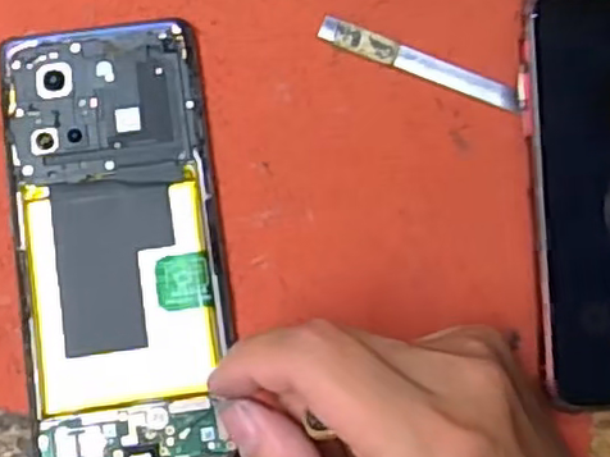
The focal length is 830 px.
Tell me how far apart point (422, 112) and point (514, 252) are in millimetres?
62

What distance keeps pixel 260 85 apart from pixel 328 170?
1.64 inches

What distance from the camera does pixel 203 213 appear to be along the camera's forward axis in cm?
29.8

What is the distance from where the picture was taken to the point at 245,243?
30.5 centimetres

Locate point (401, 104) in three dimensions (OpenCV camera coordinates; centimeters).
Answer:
(3.6, -4.7, 31.2)

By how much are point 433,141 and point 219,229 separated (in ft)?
0.285

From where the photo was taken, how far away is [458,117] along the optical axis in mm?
312

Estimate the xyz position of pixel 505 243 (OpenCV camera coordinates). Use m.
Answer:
(0.073, 0.005, 0.306)

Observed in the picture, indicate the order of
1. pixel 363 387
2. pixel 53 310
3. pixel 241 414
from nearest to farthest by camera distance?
pixel 363 387 < pixel 241 414 < pixel 53 310

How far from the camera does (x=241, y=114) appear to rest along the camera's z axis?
309 millimetres

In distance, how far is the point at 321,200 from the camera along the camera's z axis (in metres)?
0.308

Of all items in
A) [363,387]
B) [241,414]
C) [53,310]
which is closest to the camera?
[363,387]

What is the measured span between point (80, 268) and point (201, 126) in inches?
2.67

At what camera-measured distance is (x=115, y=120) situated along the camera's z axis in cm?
29.8

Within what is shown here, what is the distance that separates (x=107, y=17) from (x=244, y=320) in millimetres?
127

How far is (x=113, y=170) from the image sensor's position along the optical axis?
0.978 feet

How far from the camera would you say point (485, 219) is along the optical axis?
0.308 meters

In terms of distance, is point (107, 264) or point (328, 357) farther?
point (107, 264)

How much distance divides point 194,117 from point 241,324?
78 millimetres

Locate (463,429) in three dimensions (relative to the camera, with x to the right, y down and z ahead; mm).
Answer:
(41, 53, 224)

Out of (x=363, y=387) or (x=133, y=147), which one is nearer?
(x=363, y=387)

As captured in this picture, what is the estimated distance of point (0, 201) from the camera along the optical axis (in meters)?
0.300
